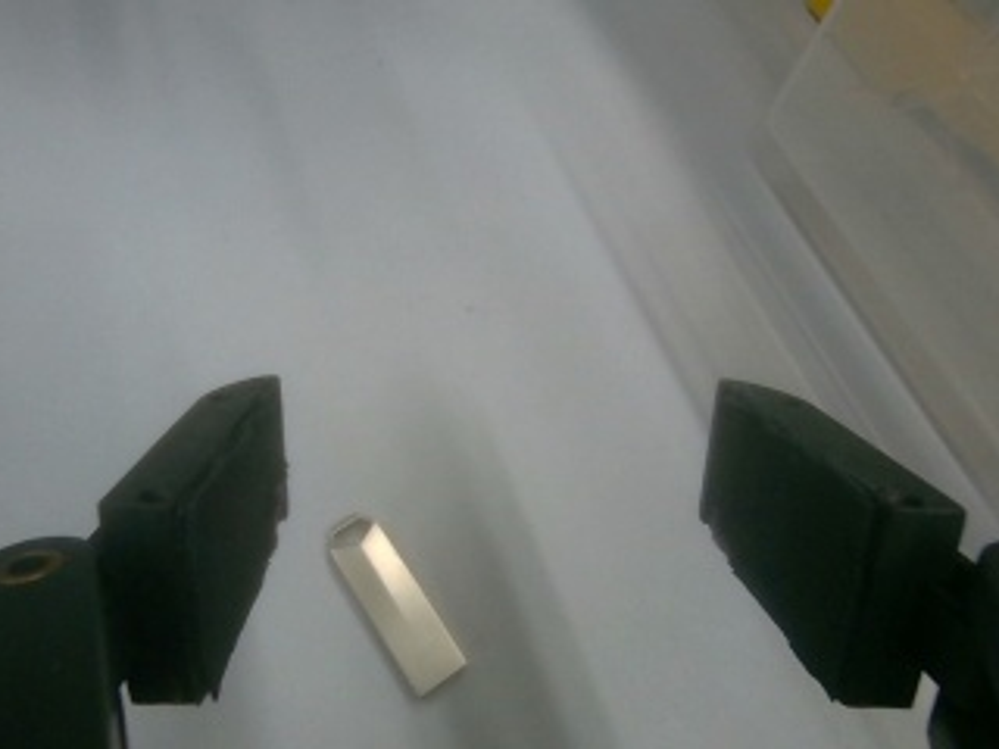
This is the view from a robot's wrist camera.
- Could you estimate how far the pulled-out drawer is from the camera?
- About 7.9 inches.
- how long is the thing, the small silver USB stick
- My estimate is 1.5 inches.
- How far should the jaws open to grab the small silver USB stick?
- Roughly 0.5 inches.
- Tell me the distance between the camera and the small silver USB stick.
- Somewhere near 5.6 inches.
